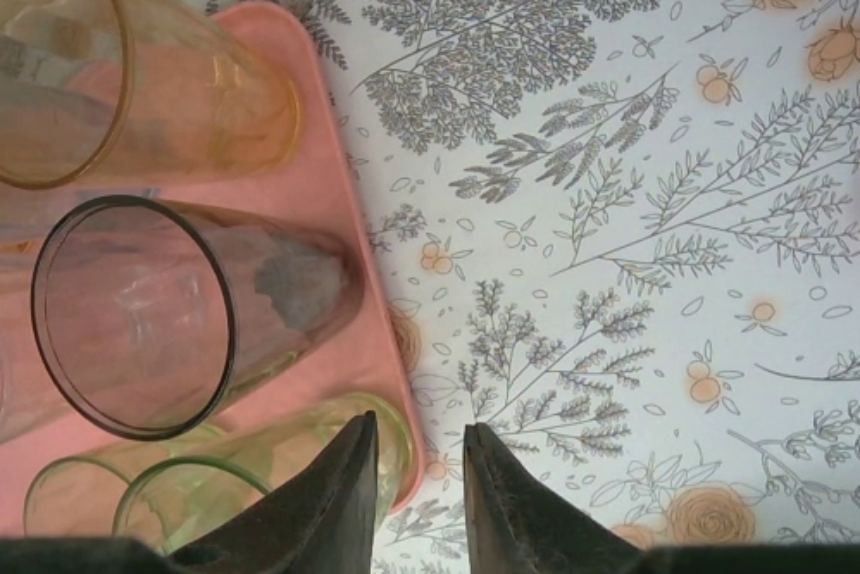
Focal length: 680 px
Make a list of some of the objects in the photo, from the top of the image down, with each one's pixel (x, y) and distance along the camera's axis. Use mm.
amber plastic cup: [150, 318]; 255 mm
clear plastic cup: [78, 495]; 315 mm
clear plastic cup: [178, 500]; 235 mm

